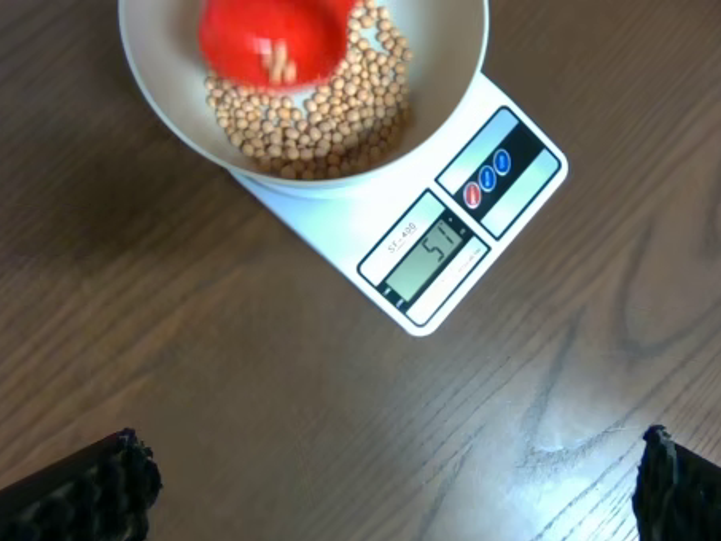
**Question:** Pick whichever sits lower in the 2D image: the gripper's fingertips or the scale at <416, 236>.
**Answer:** the gripper's fingertips

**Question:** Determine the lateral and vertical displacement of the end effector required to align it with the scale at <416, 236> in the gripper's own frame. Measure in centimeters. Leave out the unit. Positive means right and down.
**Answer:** (+1.0, +3.8)

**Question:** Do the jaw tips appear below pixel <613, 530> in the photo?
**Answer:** no

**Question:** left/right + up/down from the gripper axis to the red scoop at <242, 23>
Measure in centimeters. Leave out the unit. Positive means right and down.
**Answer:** (-6.6, -7.7)

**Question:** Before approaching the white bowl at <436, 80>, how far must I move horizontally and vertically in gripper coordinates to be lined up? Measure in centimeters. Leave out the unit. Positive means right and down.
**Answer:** (+2.0, -5.0)

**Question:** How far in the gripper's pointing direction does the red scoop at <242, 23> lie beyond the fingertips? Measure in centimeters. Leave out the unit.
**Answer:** 17.3

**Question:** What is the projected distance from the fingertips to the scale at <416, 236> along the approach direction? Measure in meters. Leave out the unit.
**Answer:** 0.225

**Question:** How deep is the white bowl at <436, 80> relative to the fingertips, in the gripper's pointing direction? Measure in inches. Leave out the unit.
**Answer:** 8.9

